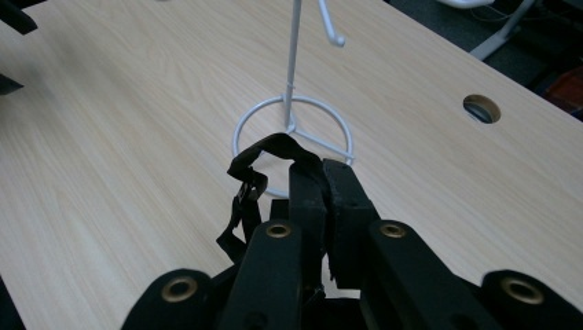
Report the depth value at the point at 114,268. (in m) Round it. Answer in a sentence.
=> Seen from the camera, the point at 114,268 lies at a depth of 0.27 m.
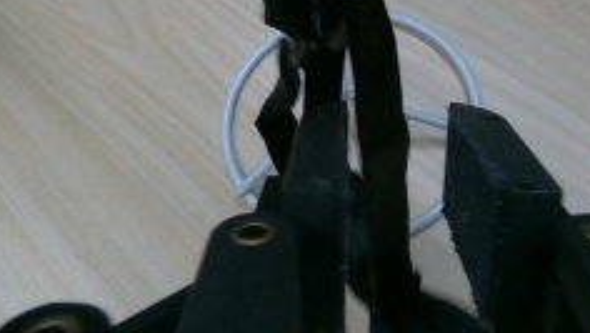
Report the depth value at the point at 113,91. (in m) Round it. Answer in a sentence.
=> Seen from the camera, the point at 113,91 lies at a depth of 0.32 m.
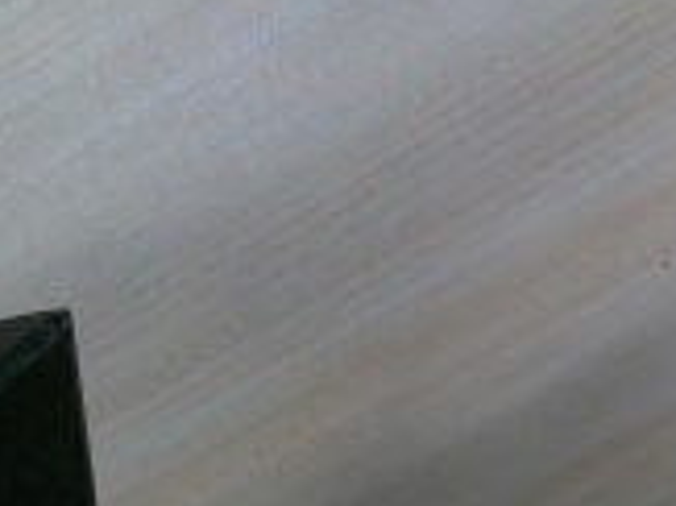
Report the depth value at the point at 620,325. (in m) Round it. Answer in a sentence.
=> Seen from the camera, the point at 620,325 lies at a depth of 0.13 m.
